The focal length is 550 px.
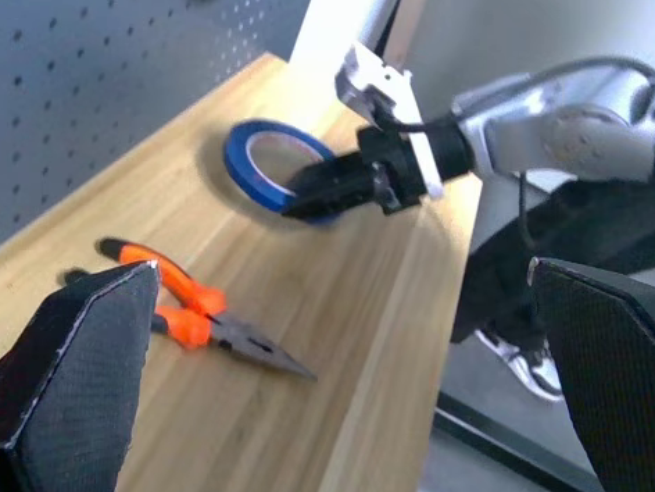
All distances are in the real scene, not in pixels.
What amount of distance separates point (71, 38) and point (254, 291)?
18.2 cm

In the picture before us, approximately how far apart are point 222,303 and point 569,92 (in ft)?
0.852

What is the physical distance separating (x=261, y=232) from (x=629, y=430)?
0.328 meters

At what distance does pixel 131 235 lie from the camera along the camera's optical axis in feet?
1.168

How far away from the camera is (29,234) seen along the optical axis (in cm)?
33.4

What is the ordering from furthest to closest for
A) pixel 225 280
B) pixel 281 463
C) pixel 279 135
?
pixel 279 135 → pixel 225 280 → pixel 281 463

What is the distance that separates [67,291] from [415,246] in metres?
0.363

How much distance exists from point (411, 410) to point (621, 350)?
0.827 feet

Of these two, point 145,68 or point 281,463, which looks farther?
point 145,68

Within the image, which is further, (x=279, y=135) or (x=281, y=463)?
(x=279, y=135)

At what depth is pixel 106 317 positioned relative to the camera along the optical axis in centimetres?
8.0

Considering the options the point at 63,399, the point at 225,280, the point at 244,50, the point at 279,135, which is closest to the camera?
the point at 63,399

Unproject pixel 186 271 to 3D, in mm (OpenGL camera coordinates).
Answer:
(-90, -16, -342)

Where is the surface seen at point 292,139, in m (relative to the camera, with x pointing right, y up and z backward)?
(-0.032, 0.092, -0.471)

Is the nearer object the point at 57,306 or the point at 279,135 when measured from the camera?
the point at 57,306

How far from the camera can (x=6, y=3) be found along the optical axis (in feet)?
0.767

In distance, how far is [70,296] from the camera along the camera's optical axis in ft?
0.254

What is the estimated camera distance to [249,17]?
0.522 meters

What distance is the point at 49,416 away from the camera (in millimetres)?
62

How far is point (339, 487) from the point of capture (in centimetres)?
27.1

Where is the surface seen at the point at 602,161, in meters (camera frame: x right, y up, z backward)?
(0.177, 0.054, -0.358)

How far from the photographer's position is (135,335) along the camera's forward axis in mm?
91

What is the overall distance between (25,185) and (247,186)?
0.151 metres
